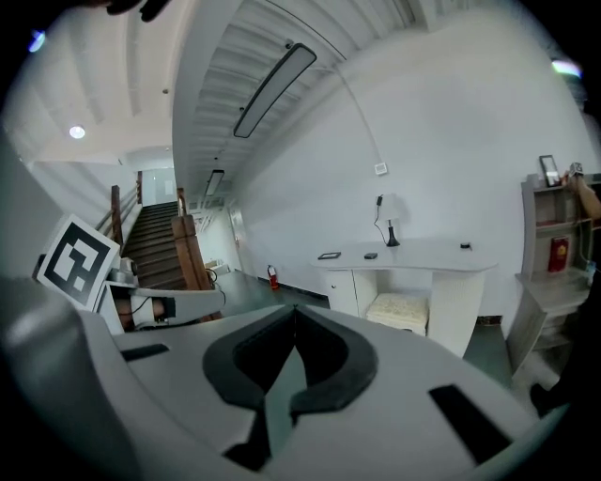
[request] Length of the straight line joining the drawer cabinet near (344, 287) and the lamp near (391, 229)?
[reply] 53 cm.
[request] What depth would a depth sensor at the camera report for the surface at (249, 275)?
[reply] 376 cm.
[request] How far away does the drawer cabinet near (344, 287) sit from the point where this was shot?
[reply] 91 cm.
[request] is the lamp near (391, 229) further away than 50 cm from cam
(yes/no)
[reply] Yes.
[request] How much farther from the camera is the surface at (391, 281) than the surface at (253, 324)?
[reply] 104 cm.
[request] The surface at (220, 280) and the surface at (299, 293): which one is nearer to the camera?
[reply] The surface at (299, 293).
[request] What's the camera depth reading for the surface at (291, 194)?
[reply] 184 cm.
[request] In three-dimensional space, how far apart are the surface at (391, 281) and the surface at (220, 280)?
[reply] 430 cm.
